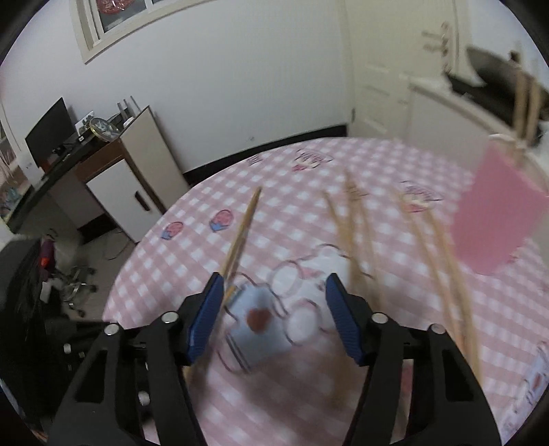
Tell me the distance from the camera to the spot at (x=435, y=304). I need it in centimetres. Just the number.
=> 12.5
Tell me the distance from the camera to the spot at (x=252, y=60). I need it in centimetres. Just the number.
=> 104.8
Tell me the distance from the camera to the spot at (x=96, y=229). I need it in centimetres. Just the number.
=> 142.3
Tell me the distance from the camera to the spot at (x=148, y=320). I need it in centimetres. Just the number.
=> 16.4
Tell me the distance from the camera to the spot at (x=408, y=259). I need it in centimetres. Just the number.
=> 15.7
Tell me the distance from the camera to the spot at (x=369, y=84). I need it in centimetres. Just the number.
=> 105.4
